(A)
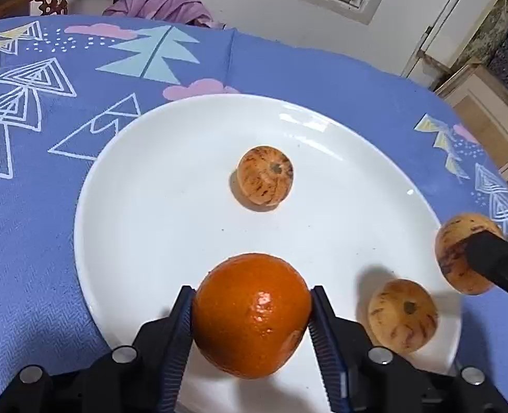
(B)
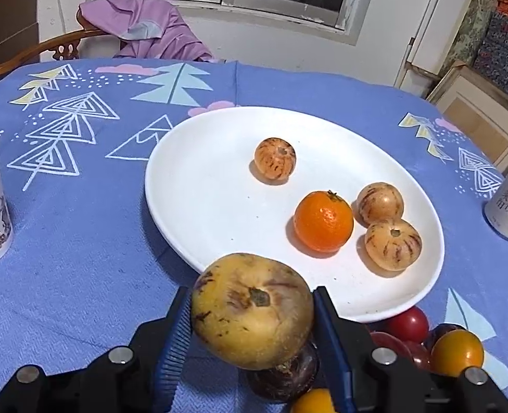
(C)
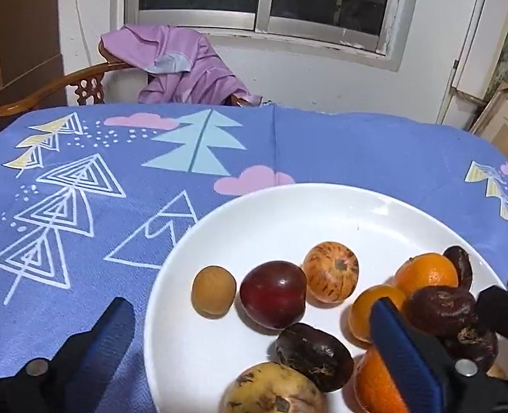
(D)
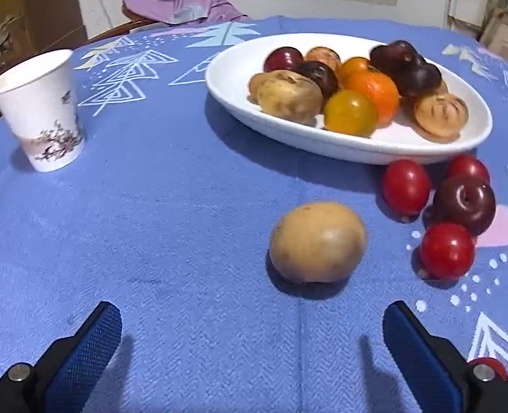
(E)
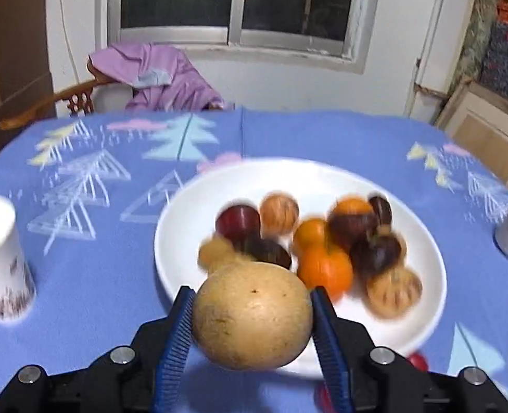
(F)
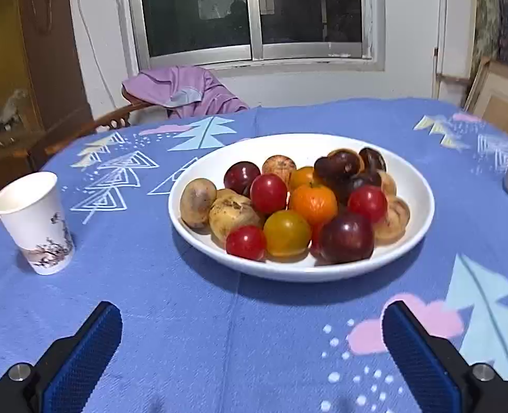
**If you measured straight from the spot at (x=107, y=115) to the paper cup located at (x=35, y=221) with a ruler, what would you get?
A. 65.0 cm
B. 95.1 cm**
B

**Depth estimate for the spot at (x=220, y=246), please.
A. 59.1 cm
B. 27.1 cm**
B

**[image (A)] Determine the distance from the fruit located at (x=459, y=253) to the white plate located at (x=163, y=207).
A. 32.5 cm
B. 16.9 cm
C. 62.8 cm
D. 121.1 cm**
B

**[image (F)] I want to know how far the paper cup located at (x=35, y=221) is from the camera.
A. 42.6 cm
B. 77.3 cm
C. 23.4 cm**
C

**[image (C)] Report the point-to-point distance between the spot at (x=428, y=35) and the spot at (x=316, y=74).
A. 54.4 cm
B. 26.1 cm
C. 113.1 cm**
A

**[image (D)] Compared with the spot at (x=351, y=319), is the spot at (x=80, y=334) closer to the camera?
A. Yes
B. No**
A

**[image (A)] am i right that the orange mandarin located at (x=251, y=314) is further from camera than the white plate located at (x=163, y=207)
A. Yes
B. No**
B

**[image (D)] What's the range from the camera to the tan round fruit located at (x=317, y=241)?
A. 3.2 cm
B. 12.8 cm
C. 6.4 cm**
B

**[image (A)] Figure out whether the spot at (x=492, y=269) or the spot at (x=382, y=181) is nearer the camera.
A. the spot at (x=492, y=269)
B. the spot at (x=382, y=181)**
A

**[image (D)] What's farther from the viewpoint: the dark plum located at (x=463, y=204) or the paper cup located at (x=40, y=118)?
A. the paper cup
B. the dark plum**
A

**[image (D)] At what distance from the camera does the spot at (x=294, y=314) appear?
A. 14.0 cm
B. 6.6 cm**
A

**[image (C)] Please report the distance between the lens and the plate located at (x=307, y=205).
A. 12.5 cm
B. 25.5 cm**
B

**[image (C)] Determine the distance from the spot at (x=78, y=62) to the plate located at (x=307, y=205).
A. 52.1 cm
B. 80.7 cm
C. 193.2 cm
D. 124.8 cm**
D

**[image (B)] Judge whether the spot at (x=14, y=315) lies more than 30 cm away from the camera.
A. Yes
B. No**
B

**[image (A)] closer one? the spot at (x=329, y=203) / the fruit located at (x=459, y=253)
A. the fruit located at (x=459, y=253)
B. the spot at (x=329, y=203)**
A

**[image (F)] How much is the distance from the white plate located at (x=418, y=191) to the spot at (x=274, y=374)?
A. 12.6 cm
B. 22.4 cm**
B

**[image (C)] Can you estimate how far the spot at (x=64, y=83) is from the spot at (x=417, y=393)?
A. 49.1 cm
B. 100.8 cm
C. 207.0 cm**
B

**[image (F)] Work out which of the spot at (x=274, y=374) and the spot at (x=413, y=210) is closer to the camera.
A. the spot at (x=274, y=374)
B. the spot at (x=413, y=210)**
A

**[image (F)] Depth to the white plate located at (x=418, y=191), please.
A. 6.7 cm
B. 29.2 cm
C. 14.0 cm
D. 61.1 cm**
B

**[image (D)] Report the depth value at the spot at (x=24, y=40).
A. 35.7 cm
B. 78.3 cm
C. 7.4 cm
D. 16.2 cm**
B

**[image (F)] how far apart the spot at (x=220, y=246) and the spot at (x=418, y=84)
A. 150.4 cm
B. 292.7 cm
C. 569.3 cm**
A

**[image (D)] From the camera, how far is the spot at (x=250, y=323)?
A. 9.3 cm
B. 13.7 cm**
B

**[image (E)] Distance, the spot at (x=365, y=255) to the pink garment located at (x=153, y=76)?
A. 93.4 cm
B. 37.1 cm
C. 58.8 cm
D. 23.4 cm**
A

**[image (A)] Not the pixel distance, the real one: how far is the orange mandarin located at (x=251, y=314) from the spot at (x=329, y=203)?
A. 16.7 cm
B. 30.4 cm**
A

